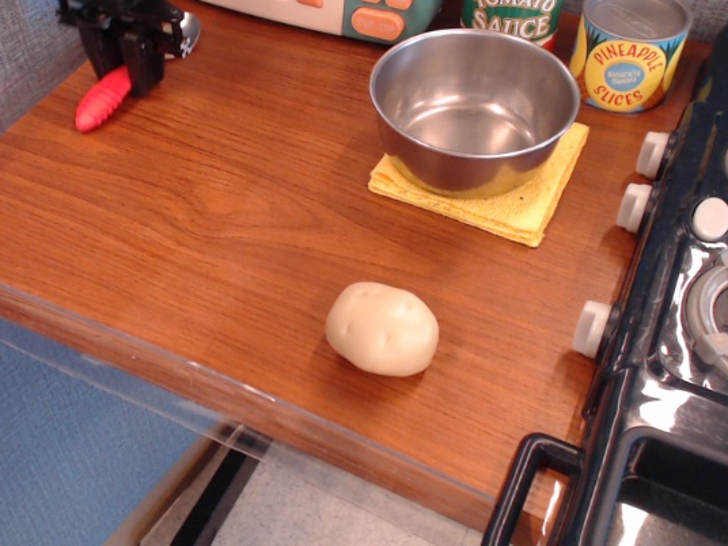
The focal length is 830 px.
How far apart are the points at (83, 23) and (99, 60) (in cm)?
2.7
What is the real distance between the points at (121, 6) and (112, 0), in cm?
0.7
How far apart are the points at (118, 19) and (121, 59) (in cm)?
3.6
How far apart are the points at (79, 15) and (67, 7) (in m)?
0.018
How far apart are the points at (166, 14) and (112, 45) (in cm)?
6.7
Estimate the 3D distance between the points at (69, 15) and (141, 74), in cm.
6.6
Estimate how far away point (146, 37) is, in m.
0.525
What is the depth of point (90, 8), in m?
0.539
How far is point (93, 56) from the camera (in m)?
0.551
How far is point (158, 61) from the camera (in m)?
0.559
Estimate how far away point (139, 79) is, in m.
0.544
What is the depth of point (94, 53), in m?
0.548
